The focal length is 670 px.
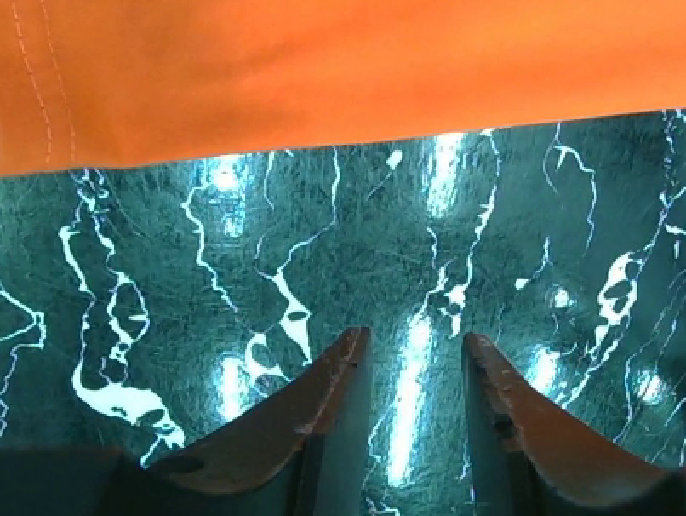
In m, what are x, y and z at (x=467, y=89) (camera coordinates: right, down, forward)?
(0.039, -0.053, 0.207)

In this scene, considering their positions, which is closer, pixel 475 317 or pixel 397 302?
pixel 397 302

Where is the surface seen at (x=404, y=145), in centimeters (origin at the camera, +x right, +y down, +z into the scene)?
(2.0, -3.7, 21.8)

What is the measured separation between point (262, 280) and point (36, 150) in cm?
8.5

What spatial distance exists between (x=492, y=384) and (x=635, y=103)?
177mm

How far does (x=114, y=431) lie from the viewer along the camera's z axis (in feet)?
0.782

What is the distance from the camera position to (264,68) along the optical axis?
178 mm

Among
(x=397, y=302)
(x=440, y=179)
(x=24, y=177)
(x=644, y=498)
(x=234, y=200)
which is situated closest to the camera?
(x=644, y=498)

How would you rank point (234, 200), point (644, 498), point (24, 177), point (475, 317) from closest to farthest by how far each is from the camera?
1. point (644, 498)
2. point (24, 177)
3. point (234, 200)
4. point (475, 317)

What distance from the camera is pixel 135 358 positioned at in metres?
0.225

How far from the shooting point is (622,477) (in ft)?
0.220

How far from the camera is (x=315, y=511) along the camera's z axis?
0.075 metres

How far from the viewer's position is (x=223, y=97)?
0.178 metres

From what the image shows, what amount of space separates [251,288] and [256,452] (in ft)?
0.489

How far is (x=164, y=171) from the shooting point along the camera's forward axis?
0.638 feet

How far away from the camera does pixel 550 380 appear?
0.319 metres

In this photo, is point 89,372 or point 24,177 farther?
point 89,372

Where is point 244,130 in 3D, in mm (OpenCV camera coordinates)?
(-26, -35, 185)

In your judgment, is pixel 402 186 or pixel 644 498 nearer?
pixel 644 498

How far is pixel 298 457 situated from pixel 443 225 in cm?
17.2

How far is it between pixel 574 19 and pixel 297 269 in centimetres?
12.3

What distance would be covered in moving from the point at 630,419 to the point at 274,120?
29.4 centimetres

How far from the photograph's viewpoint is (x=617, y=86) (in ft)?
0.753
